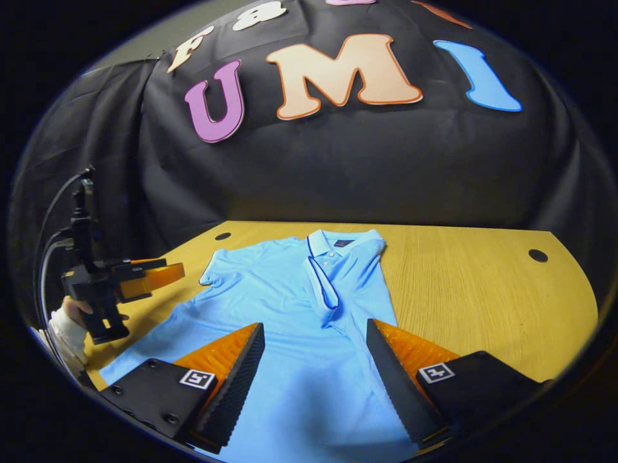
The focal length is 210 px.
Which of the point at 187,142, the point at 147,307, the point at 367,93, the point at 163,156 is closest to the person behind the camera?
the point at 147,307

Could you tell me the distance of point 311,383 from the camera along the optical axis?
0.16 metres

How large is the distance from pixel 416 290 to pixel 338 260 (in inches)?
6.21

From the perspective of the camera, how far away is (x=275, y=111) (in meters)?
0.46

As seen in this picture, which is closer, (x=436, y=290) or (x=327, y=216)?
(x=436, y=290)

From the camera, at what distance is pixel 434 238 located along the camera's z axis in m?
0.40

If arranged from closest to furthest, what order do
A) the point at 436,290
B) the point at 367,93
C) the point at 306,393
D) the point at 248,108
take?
the point at 306,393 < the point at 436,290 < the point at 367,93 < the point at 248,108

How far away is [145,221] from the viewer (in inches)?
30.39

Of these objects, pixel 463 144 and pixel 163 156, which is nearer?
pixel 463 144

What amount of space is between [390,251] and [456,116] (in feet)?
1.27

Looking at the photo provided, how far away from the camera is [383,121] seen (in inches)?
15.22

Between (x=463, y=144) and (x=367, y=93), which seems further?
(x=367, y=93)

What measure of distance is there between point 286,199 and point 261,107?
322 mm

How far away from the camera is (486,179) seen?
0.34m

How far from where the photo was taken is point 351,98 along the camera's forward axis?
38.4 cm

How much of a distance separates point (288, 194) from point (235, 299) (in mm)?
380

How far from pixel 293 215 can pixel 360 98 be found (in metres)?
0.42

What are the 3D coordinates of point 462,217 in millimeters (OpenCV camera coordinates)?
(382, -44, 412)

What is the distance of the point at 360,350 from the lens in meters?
0.18

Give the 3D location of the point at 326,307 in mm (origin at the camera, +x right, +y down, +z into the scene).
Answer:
(20, 104, 234)

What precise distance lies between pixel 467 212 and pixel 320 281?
1.353ft

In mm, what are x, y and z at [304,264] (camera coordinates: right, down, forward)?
(-9, 69, 373)

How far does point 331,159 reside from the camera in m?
0.49
